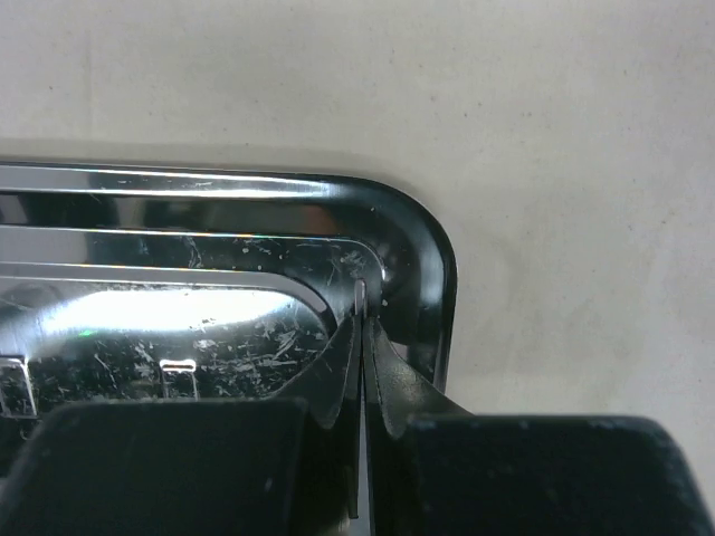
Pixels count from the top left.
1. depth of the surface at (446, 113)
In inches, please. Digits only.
5.2
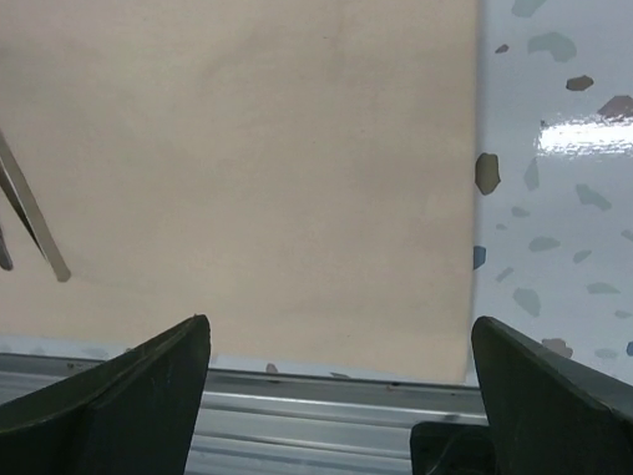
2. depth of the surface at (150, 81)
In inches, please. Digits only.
10.1
